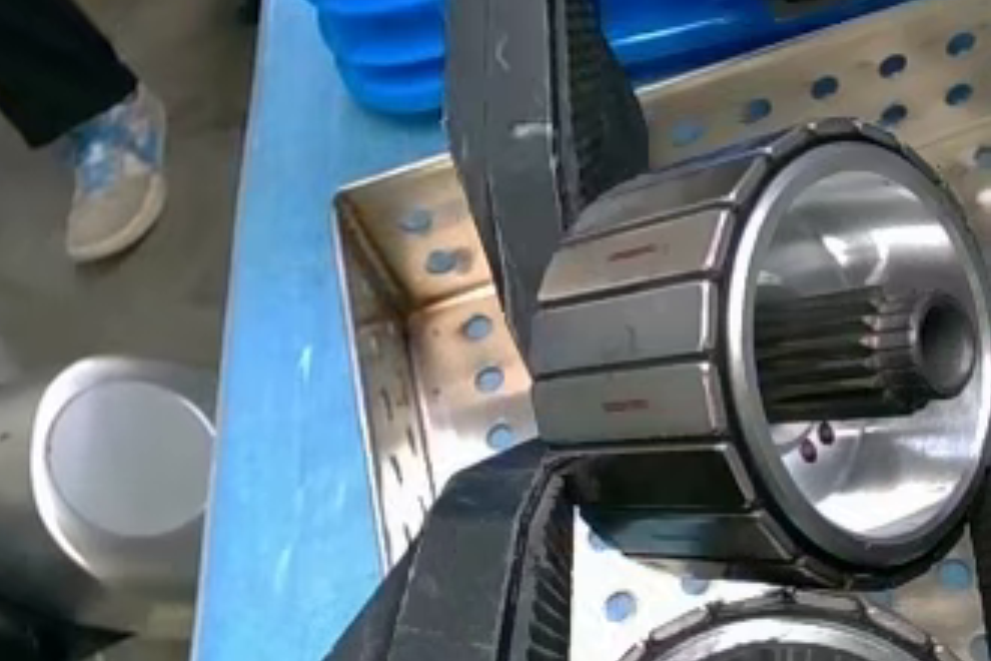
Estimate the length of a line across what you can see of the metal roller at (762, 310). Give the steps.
True size: about 3.1 cm
Edges: (762, 142), (762, 578)
Apparent size = 578 - 142 = 436 px
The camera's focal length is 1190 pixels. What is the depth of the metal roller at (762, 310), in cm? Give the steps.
Distance from the camera = focal length * true size / apparent size = 1190 * 3.1 / 436 = 8.5 cm
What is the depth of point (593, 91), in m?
0.127
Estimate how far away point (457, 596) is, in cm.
7.5
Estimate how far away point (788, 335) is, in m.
0.083
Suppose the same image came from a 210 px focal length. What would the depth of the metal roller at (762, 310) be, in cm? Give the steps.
Distance from the camera = focal length * true size / apparent size = 210 * 3.1 / 436 = 1.5 cm
